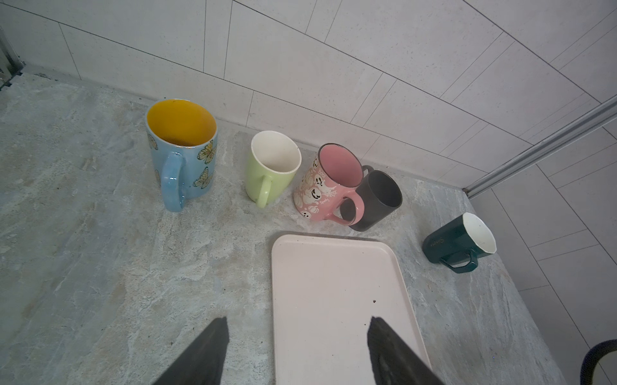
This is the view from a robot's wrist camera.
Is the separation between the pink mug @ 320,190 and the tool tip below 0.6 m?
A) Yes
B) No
A
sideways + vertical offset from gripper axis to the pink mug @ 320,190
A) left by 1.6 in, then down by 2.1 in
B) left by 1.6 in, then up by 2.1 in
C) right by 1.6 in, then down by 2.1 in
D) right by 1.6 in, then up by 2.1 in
C
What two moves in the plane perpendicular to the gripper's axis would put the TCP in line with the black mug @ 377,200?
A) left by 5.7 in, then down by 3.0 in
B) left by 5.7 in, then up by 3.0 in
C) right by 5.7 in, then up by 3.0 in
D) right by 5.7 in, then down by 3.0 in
D
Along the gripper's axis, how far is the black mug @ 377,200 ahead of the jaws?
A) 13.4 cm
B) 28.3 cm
B
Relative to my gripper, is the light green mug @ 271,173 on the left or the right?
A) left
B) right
A
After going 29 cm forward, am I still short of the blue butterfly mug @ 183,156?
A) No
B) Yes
A
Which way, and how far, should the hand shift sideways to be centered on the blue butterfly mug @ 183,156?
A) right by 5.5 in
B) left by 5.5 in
B
